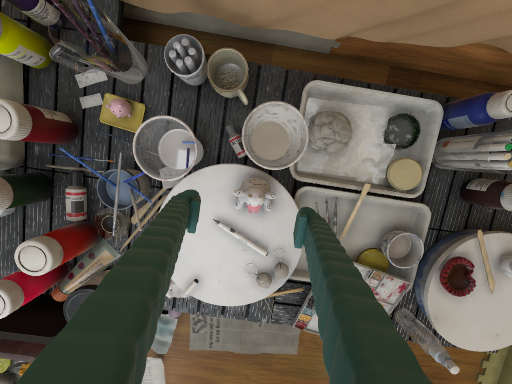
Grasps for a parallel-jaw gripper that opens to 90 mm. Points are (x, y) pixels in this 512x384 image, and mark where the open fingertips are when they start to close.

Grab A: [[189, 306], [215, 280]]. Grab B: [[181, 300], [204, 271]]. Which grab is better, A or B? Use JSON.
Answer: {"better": "B", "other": "misses"}

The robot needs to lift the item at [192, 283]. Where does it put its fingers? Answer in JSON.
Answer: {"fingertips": [[185, 279], [198, 290]]}

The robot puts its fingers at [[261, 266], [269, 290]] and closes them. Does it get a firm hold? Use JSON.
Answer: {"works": true}

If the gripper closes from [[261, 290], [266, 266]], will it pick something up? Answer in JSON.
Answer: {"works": true}

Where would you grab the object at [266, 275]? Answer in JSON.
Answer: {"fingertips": [[260, 289], [264, 266]]}

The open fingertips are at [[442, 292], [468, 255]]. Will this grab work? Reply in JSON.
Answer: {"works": true}

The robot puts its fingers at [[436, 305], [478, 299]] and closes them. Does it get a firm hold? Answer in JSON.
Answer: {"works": false, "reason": "misses"}

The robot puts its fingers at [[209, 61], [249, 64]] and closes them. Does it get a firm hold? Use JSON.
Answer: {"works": false, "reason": "blocked"}

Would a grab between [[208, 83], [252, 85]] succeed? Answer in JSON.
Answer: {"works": false, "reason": "blocked"}

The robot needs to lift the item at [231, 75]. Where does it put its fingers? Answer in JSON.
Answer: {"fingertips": [[210, 90], [252, 75]]}

